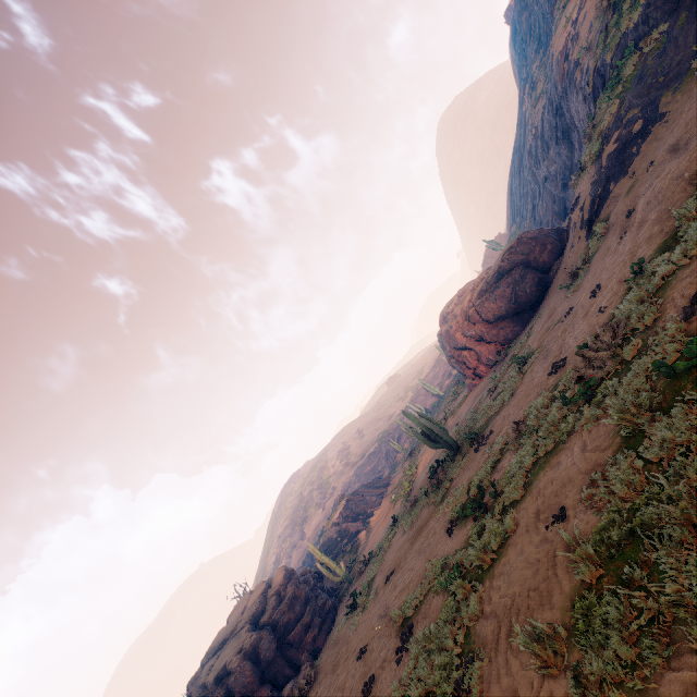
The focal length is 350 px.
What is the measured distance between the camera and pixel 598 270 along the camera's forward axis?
40.0ft

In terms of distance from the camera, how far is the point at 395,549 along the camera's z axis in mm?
14953

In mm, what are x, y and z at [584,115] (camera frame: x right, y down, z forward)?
(15022, -14814, 22203)

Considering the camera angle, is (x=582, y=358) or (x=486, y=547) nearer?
(x=486, y=547)

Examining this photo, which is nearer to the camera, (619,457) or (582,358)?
(619,457)

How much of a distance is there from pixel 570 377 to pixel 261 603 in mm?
21157

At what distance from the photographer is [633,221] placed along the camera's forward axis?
11.4 m

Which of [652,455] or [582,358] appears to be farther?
[582,358]

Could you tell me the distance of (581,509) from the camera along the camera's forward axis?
16.4 feet

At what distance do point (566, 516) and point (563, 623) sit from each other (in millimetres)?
1581

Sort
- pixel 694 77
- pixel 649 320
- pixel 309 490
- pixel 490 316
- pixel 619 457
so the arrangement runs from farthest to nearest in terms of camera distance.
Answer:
1. pixel 309 490
2. pixel 490 316
3. pixel 694 77
4. pixel 649 320
5. pixel 619 457

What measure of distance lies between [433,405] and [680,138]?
175 feet

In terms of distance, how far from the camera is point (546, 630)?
3.96 metres

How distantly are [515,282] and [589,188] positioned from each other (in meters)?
5.33

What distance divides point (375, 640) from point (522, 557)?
6.77 m

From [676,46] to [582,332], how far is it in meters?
12.7

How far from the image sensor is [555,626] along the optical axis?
3926 millimetres

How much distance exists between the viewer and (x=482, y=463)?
10891mm

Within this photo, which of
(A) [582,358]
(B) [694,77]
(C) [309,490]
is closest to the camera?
(A) [582,358]

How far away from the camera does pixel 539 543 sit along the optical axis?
545cm

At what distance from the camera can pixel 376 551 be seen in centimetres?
1923

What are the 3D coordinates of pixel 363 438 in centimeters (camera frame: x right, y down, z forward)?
(317, 1938, 7519)

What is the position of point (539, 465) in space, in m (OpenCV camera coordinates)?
(3.90, 2.39, 7.11)
